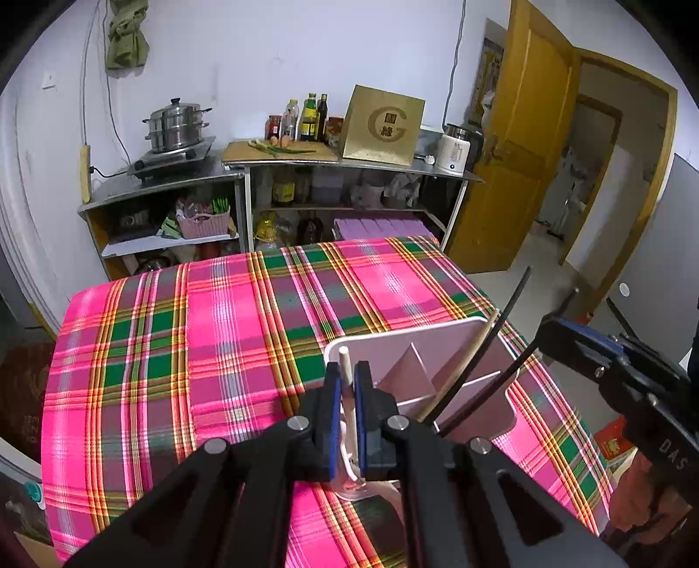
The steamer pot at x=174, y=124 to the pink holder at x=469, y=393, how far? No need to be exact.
~47 inches
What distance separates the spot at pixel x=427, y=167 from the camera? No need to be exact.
~42 inches
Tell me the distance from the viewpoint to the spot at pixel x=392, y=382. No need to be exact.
~9 inches
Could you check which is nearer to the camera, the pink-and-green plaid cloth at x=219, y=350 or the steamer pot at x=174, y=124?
the pink-and-green plaid cloth
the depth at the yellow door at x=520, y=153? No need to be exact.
~45 inches
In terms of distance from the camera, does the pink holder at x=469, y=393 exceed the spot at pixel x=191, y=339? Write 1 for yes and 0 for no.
0
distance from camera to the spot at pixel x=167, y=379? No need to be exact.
~10 inches
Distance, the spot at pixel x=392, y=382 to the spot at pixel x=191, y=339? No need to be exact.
~10 inches
